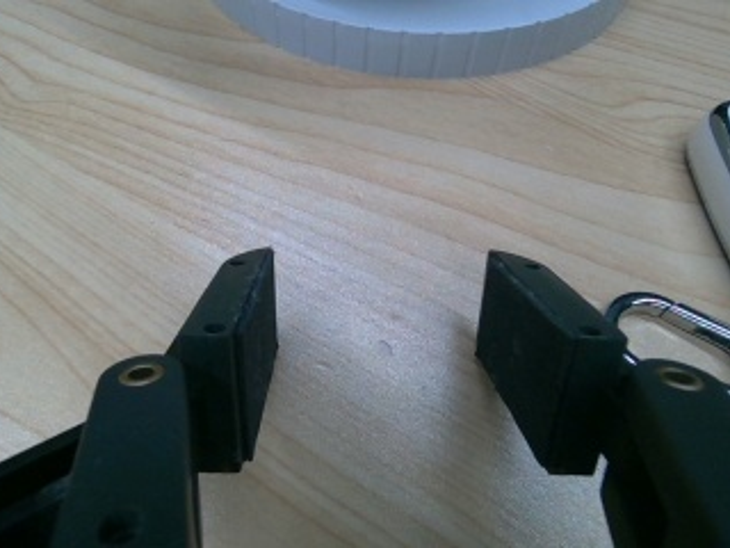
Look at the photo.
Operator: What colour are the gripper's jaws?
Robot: The gripper's jaws are black.
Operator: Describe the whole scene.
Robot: Two black gripper jaws reach in from the bottom of the photo, held apart over a pale surface with a wavy grain, with nothing between them. Part of a round object with a ridged rim shows at the top. On the right are a shiny curved metal piece, partly hidden behind the gripper, and the edge of a smooth, rounded object.
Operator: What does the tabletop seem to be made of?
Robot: Wood or wood-effect laminate
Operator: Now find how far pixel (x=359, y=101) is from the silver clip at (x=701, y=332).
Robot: About 105 mm, straight-line.
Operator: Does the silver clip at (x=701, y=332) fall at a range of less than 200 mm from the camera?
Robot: Yes
